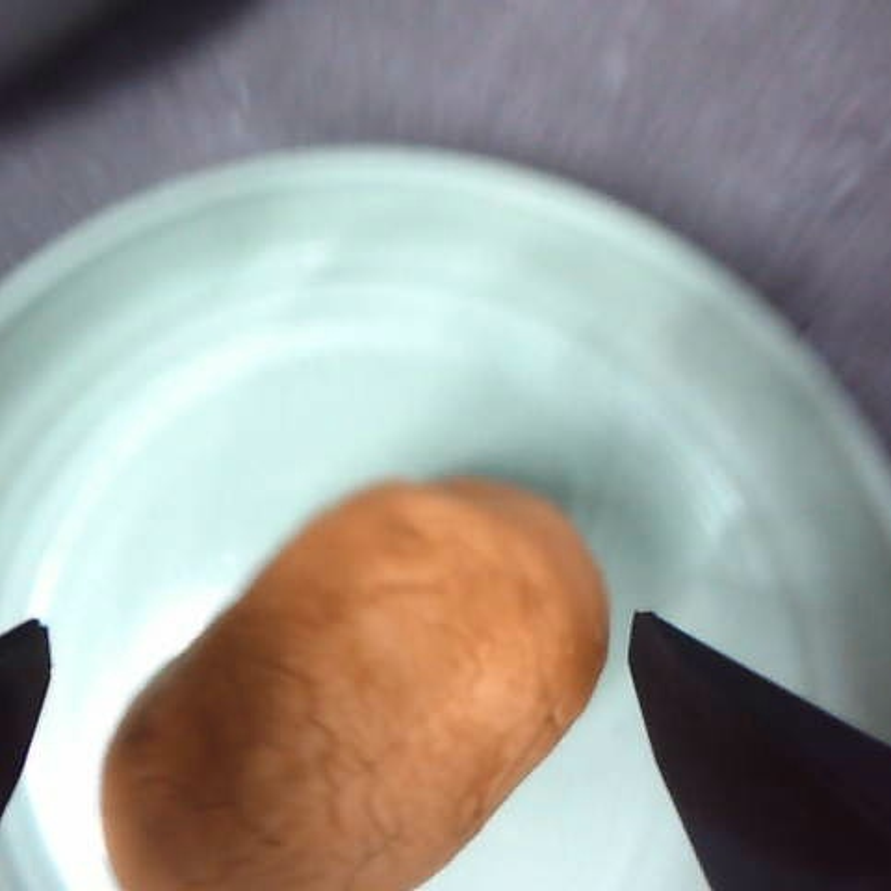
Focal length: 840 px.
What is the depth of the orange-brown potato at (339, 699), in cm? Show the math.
Physical span ≈ 4.7 cm
Opposite edges: (236, 600), (476, 831)
Span in pixels = √((476 − 236)² + (831 − 600)²) = 333 px
Distance = focal length × physical span / span in pixels = 840 × 4.7 / 333 = 11.9 cm
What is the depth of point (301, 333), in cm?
16.9
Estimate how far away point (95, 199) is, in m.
0.190
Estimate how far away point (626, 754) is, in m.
0.157
